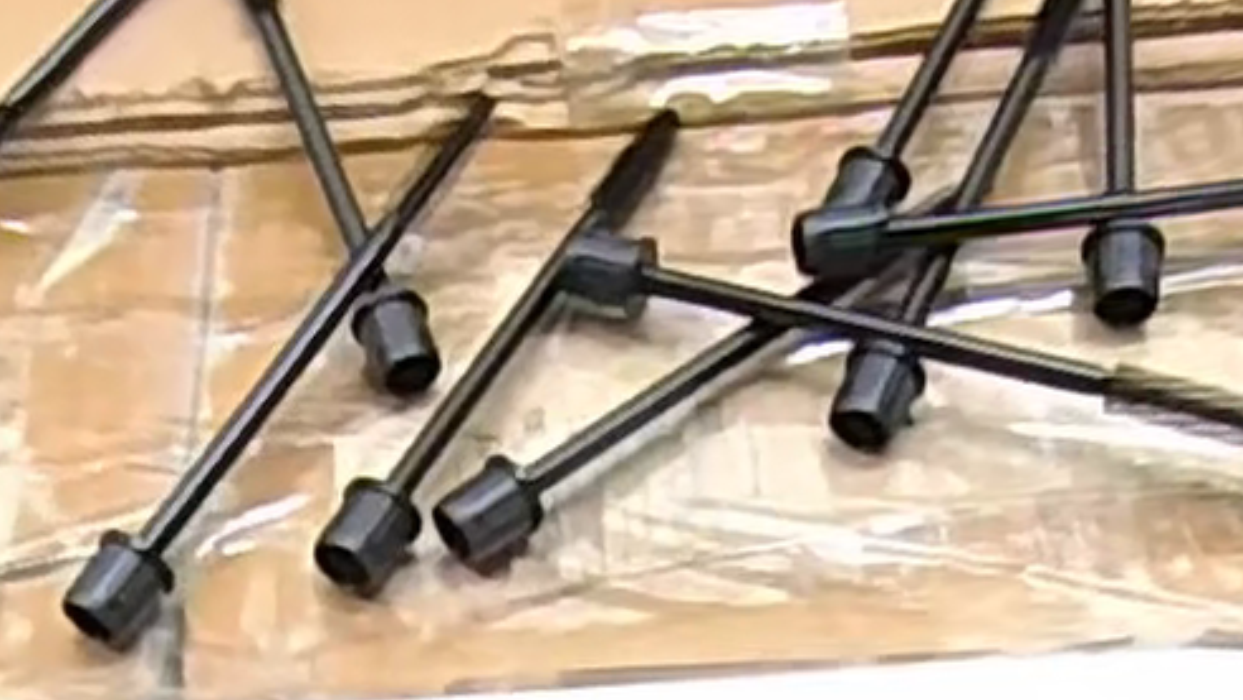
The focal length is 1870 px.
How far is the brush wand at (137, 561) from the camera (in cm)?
25.8
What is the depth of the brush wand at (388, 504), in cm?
26.2
